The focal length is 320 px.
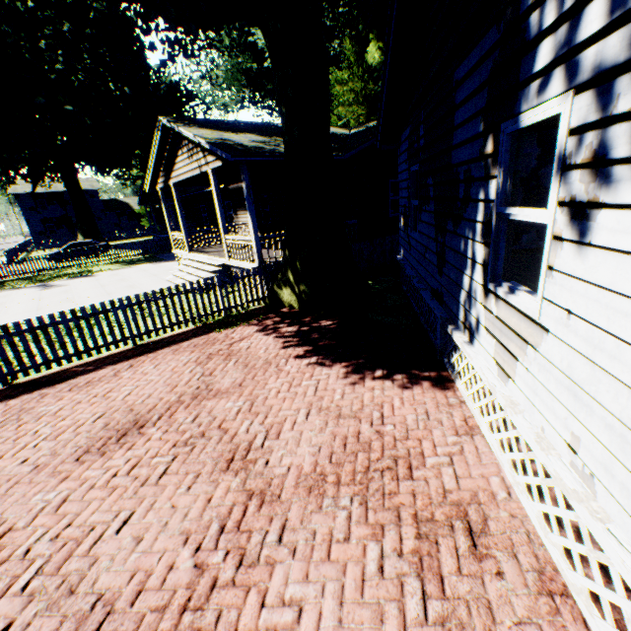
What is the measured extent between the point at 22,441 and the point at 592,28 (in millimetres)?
7810

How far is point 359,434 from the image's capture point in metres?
4.32

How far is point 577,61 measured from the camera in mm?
1991

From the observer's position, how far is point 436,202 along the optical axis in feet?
18.1

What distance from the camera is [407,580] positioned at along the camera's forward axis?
2.65 meters

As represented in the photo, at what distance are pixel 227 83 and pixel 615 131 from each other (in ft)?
180

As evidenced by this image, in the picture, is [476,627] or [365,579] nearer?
[476,627]

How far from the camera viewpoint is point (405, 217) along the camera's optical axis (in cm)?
877

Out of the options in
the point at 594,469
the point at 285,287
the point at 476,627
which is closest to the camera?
the point at 594,469

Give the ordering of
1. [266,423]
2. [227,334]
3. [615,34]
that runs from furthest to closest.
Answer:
1. [227,334]
2. [266,423]
3. [615,34]

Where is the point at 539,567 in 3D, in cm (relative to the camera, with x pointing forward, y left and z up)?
(264, -188, -211)

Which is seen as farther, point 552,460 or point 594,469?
point 552,460

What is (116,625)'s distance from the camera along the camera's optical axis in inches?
101

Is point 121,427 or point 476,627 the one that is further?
point 121,427

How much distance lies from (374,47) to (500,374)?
2174 centimetres

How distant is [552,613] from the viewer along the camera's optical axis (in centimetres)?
235

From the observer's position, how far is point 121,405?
5.57m

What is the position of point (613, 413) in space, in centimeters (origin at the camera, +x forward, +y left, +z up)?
(186, -176, -58)

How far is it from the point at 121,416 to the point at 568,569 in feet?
19.5

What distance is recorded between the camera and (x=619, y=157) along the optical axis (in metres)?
1.72

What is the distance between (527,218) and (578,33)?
3.97 feet

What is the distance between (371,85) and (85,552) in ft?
77.0

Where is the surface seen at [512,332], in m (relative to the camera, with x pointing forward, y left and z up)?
(3.04, -1.89, -0.17)
